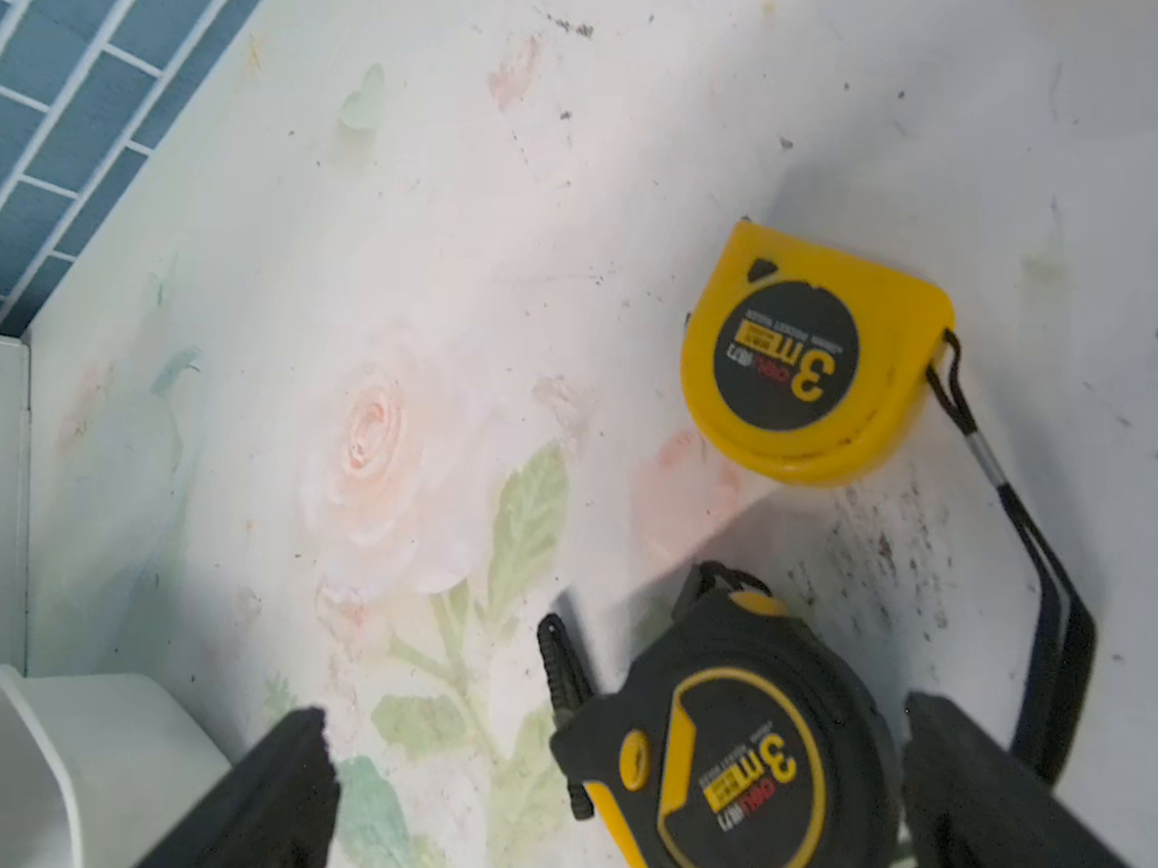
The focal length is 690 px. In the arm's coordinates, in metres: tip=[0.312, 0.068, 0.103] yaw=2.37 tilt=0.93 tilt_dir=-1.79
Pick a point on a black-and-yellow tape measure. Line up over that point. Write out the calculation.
Black-and-yellow tape measure: pixel (735, 764)
Where the gripper would land: (782, 673)
Gap right in the image ≈ -0.010 m
Gap up in the image ≈ -0.017 m
Image right, in the arm's axes = (cos(yaw), sin(yaw)) = (cos(2.37), sin(2.37)) = (-0.717, 0.697)
Image up, in the arm's axes = (-sin(yaw), cos(yaw)) = (-0.697, -0.717)
Move = gap right * image right + gap up * image up = -0.010 * (-0.717, 0.697) + (-0.017) * (-0.697, -0.717) = (0.019, 0.005) m
Target = tip + move = (0.312, 0.068) + (0.019, 0.005) = (0.331, 0.073) m
Length of the move = sqrt(0.019^2 + 0.005^2) = 0.01965 m
Lined up before the move (within 0.02 m)? 0.01965 < 0.02, so yes
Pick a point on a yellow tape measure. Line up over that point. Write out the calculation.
Yellow tape measure: pixel (808, 362)
Where the gripper would land: (782, 673)
Gap right in the image ≈ 0.010 m
Gap up in the image ≈ 0.063 m
Image right, in the arm's axes = (cos(yaw), sin(yaw)) = (cos(2.37), sin(2.37)) = (-0.717, 0.697)
Image up, in the arm's axes = (-sin(yaw), cos(yaw)) = (-0.697, -0.717)
Move = gap right * image right + gap up * image up = 0.010 * (-0.717, 0.697) + 0.063 * (-0.697, -0.717) = (-0.051, -0.038) m
Target = tip + move = (0.312, 0.068) + (-0.051, -0.038) = (0.261, 0.030) m
Length of the move = sqrt((-0.051)^2 + (-0.038)^2) = 0.064 m
Lined up before the move (within 0.02 m)? 0.064 >= 0.02, so no
